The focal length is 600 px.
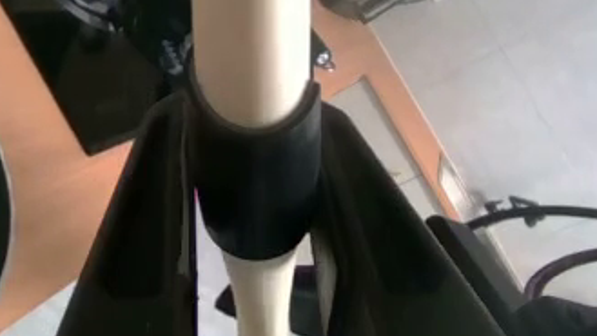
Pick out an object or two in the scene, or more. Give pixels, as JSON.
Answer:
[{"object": "collar", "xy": [251, 166]}]

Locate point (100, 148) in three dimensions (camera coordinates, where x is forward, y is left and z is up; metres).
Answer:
(0.497, 0.175, 0.017)

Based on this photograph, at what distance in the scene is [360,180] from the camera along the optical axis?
0.092 m

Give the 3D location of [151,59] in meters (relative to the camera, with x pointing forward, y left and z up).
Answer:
(0.618, 0.161, 0.118)

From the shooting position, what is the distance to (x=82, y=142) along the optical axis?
477 mm

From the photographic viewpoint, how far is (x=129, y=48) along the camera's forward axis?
1.928ft

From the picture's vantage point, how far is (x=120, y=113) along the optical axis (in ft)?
1.738

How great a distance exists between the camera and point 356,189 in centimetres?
9.1

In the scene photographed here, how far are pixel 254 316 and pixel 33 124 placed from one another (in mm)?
382

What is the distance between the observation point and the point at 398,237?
0.272 ft

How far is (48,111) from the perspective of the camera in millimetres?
454

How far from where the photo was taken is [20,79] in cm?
43.9
